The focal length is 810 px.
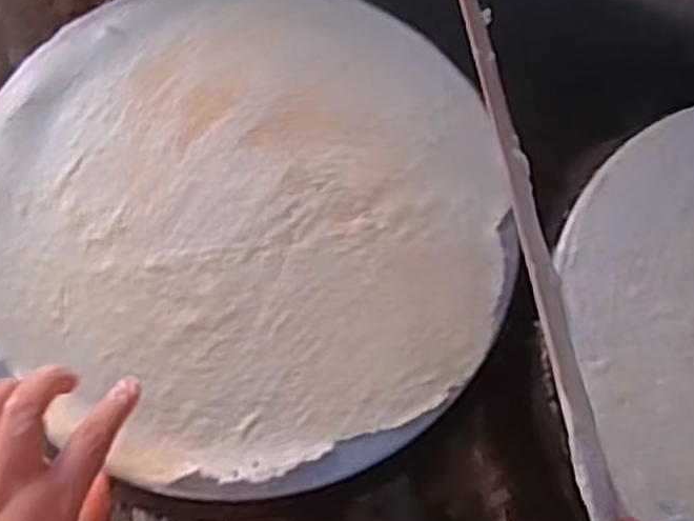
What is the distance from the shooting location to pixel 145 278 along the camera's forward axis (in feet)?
1.702

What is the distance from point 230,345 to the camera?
1.662 feet

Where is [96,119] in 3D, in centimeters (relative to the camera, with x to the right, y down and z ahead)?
(-18.1, -10.1, 55.8)

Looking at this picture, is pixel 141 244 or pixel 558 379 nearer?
pixel 558 379

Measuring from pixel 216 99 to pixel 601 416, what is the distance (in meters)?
0.322

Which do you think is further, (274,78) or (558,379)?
(274,78)

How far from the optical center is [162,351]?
1.650 feet

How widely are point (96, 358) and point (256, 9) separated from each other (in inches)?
11.20

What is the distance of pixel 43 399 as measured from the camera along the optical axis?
1.370 feet

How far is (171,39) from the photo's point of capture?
23.02 inches

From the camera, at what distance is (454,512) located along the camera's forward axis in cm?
97.6

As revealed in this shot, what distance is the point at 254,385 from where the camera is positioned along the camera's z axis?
1.646 feet

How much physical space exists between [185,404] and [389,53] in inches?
11.61

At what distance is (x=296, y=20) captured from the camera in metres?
0.599

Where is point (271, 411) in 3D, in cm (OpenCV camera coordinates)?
(-4.7, 8.8, 49.9)

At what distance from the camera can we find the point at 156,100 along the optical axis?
0.566m

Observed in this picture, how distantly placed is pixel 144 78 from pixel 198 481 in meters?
0.283

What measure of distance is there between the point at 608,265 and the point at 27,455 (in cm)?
36.7

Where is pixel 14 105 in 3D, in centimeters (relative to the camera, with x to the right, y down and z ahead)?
(-24.3, -11.2, 55.6)

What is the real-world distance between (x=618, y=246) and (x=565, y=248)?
34mm
